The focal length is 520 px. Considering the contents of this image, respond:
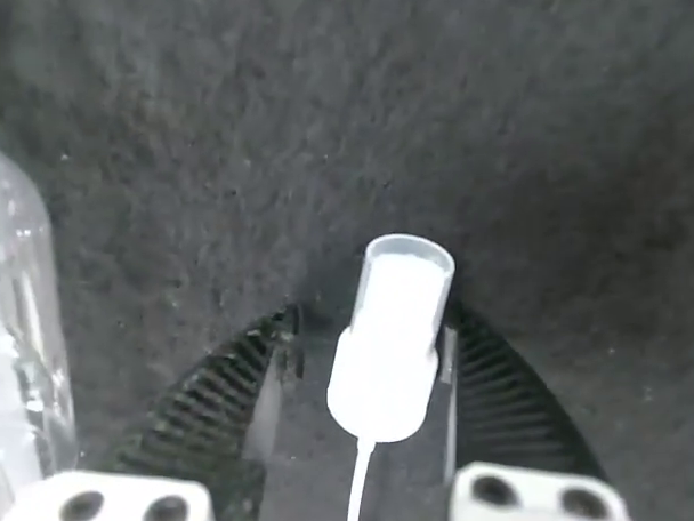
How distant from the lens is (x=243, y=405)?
94 millimetres

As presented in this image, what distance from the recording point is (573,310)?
11.2 cm

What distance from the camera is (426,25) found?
83 millimetres

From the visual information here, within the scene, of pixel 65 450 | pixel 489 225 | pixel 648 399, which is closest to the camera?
pixel 489 225

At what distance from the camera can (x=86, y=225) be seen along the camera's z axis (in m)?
0.113

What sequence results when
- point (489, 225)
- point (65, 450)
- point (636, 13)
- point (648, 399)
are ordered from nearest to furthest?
point (636, 13) < point (489, 225) < point (648, 399) < point (65, 450)

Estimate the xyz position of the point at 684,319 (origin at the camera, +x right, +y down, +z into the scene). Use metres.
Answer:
(0.071, 0.012, 0.110)

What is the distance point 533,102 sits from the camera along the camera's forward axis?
8.8 cm

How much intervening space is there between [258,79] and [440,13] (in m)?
0.032

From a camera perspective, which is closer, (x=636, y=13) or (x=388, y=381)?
(x=636, y=13)

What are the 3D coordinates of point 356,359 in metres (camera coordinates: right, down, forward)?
(0.002, 0.021, 0.111)

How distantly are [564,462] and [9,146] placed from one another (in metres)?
0.118

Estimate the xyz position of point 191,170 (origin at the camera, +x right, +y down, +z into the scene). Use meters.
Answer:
(-0.031, -0.018, 0.102)

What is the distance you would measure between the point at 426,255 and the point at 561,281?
0.095ft

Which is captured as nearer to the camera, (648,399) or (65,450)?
(648,399)

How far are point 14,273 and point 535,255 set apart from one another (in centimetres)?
11.6

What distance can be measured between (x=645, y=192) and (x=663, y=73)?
0.84 inches

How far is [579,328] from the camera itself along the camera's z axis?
114 millimetres

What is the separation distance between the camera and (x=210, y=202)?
106mm

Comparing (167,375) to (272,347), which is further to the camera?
(167,375)

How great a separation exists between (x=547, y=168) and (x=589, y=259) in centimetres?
2.3

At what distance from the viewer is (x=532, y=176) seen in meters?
0.095

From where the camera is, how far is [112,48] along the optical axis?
0.089 metres
